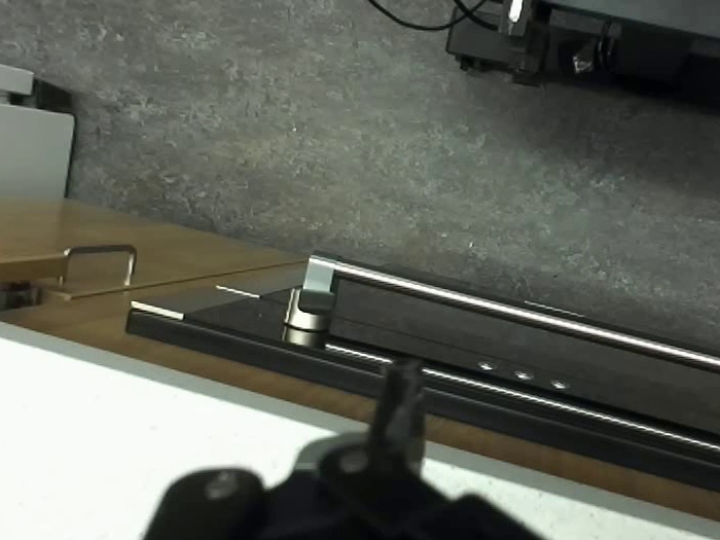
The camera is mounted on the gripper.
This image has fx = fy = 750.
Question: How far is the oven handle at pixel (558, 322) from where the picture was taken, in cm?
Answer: 66.1 cm.

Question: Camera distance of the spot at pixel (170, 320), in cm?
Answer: 60.2 cm.

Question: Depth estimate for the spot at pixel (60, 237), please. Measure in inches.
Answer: 34.4 in.

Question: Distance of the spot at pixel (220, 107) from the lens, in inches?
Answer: 57.4 in.

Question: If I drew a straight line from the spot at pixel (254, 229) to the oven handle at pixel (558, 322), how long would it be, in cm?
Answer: 88.2 cm.

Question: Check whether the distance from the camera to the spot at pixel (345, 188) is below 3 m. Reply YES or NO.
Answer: YES.

